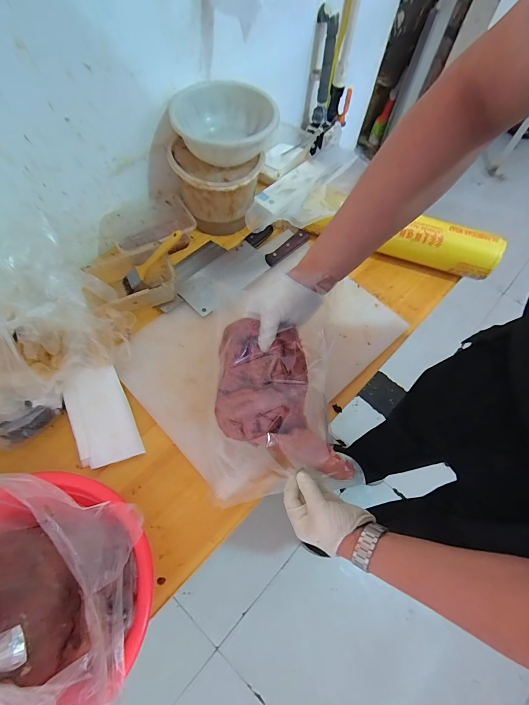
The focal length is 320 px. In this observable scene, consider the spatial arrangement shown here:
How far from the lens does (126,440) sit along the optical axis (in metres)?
0.52

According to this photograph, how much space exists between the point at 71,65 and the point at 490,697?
1.87 meters

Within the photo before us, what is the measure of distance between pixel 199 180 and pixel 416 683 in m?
1.57

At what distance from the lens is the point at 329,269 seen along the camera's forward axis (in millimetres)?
462

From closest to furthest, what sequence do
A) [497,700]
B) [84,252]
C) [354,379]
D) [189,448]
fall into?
[189,448], [354,379], [84,252], [497,700]

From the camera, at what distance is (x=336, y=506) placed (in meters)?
0.41

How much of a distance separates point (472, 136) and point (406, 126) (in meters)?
0.07

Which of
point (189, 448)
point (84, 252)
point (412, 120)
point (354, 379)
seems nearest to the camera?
point (412, 120)

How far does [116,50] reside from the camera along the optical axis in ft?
1.76

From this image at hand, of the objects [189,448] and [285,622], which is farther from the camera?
[285,622]

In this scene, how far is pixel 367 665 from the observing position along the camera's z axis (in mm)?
954

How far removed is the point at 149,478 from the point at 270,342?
29.8 centimetres

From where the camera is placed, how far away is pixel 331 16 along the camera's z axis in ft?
2.83

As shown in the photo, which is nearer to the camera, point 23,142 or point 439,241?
point 23,142

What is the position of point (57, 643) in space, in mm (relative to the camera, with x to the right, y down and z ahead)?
(-262, 370, 351)

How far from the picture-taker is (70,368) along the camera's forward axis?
0.53m

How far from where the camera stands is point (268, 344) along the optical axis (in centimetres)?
47.6

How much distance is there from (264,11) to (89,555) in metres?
0.94

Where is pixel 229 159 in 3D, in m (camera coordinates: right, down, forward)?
(-0.067, -0.343, 0.650)

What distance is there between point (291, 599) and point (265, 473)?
0.85 m

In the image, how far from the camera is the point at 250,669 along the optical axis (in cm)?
86.7

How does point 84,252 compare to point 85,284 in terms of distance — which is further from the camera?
point 84,252

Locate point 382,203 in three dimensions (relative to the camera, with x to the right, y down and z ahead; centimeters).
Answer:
(13.7, -16.7, 41.5)
